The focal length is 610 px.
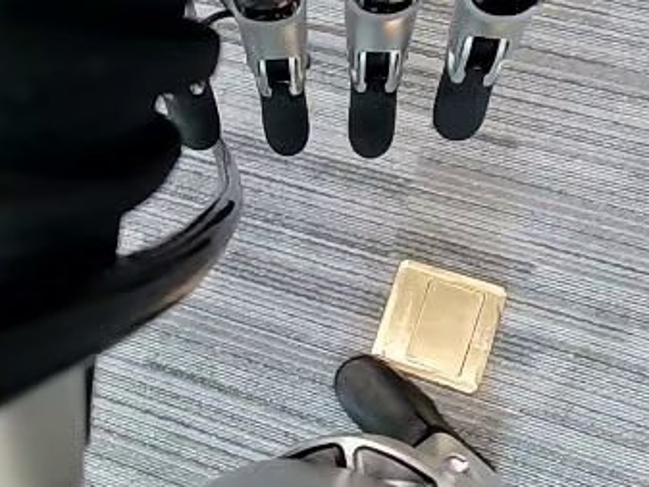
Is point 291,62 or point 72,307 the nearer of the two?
point 72,307

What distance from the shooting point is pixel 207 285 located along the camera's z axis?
1.989 ft

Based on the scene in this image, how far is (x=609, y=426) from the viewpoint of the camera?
554mm

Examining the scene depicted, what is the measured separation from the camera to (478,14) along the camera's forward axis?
13.6cm

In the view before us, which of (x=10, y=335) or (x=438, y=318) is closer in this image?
(x=10, y=335)

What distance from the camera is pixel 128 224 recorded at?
628 millimetres

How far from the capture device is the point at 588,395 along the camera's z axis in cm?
55.9

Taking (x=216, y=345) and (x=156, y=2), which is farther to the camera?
(x=216, y=345)

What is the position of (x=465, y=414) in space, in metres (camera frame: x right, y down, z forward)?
(0.133, 0.163, 0.566)

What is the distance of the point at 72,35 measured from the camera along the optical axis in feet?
0.191

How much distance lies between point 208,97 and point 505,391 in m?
0.469

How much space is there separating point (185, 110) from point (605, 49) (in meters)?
0.549

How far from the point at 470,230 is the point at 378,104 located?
0.414 metres

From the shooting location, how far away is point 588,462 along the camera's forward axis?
55.0cm

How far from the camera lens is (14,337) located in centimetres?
6.1

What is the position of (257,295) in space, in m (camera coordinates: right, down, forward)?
(-0.067, 0.052, 0.599)
